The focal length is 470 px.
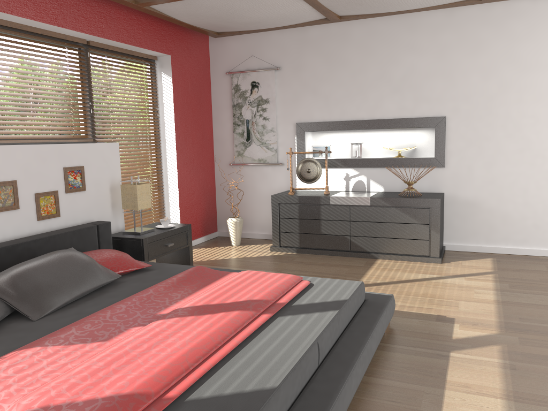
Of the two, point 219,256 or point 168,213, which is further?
point 168,213

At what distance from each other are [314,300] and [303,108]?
10.5 feet

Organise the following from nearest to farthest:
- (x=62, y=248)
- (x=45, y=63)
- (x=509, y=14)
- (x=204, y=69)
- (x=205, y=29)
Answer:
(x=62, y=248)
(x=45, y=63)
(x=509, y=14)
(x=205, y=29)
(x=204, y=69)

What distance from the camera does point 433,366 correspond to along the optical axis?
8.04 feet

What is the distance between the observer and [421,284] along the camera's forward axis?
12.5 ft

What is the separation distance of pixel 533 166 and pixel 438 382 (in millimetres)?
3042

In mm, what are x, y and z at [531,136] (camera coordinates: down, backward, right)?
(-650, -4488, 2437)

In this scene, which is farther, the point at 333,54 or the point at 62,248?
the point at 333,54

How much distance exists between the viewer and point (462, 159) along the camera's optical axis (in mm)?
4760

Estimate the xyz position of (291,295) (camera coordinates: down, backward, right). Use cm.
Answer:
(50, -262, 10)

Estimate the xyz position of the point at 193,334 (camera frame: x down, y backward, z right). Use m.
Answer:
(0.55, -2.05, -0.34)

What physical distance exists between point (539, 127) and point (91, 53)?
417 cm

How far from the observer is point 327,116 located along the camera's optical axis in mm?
5243

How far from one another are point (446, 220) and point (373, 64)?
1.79 m

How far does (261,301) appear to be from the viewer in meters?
2.46

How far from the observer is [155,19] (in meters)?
4.77

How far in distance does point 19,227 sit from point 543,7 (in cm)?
476

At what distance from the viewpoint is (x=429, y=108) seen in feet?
15.8

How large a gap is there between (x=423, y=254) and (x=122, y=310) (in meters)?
3.01

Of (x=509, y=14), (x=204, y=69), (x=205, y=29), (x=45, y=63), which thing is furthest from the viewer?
(x=204, y=69)

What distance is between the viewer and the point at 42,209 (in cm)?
347

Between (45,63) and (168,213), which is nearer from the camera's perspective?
(45,63)

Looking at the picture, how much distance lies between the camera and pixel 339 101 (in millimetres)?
5174
